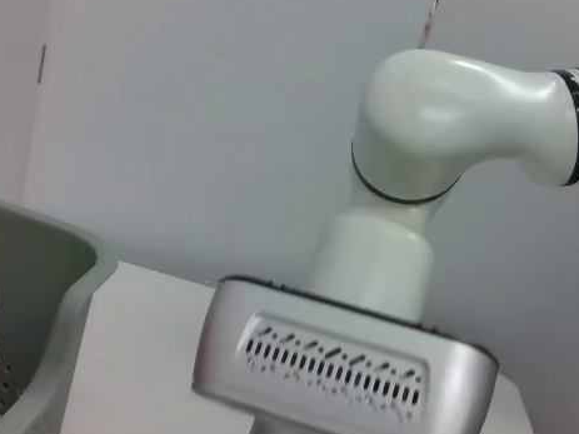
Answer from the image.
Which is closer to where the photo was taken from, the point at (x=552, y=273) or the point at (x=64, y=300)?
a. the point at (x=64, y=300)
b. the point at (x=552, y=273)
a
I need to know if the point at (x=490, y=333) is closer than 20 inches to the camera.
a. Yes
b. No
b
If I'm looking through this camera, how far away is the point at (x=558, y=384)?
a. 7.6 inches
b. 16.0 inches
c. 33.9 inches
d. 71.7 inches
c
What depth does the camera see the point at (x=483, y=235) at?
a. 20.1 inches
b. 32.6 inches
b
Need depth of the point at (x=283, y=283) from the camera.
a. 34.6 inches
b. 19.4 inches
a
What's the camera depth reading for the point at (x=558, y=433)?
a. 98.8 inches
b. 34.5 inches
c. 167.0 inches
d. 58.4 inches
b
